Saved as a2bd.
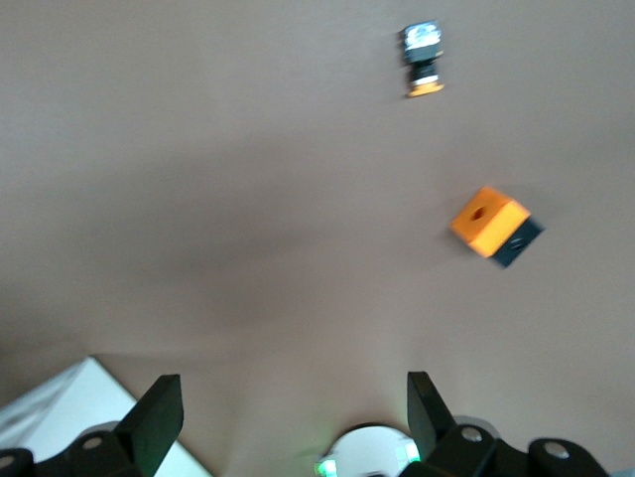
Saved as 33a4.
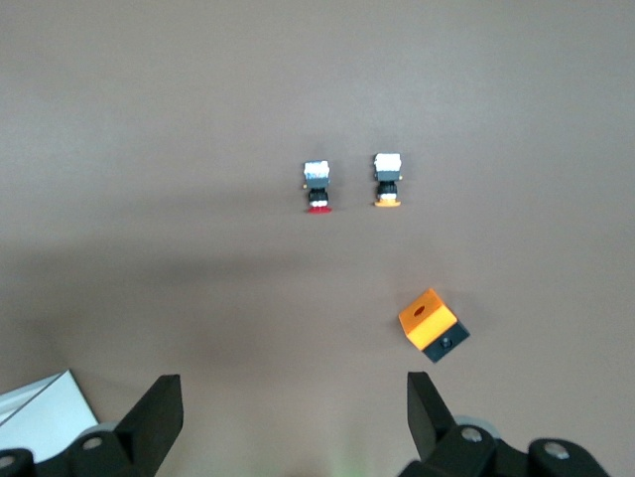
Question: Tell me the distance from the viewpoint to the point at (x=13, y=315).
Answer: Around 25.8 inches.

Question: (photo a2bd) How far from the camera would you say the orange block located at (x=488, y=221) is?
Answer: Around 18.9 inches.

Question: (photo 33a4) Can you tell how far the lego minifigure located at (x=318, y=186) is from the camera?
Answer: Around 22.2 inches.

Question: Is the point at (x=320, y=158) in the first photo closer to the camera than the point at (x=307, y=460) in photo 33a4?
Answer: Yes.

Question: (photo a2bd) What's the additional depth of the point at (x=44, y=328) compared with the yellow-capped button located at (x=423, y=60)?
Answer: Around 5.2 inches.

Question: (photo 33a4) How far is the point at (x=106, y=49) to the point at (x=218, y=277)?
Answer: Around 14.8 inches.

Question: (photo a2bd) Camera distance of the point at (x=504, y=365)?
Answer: Around 25.5 inches.

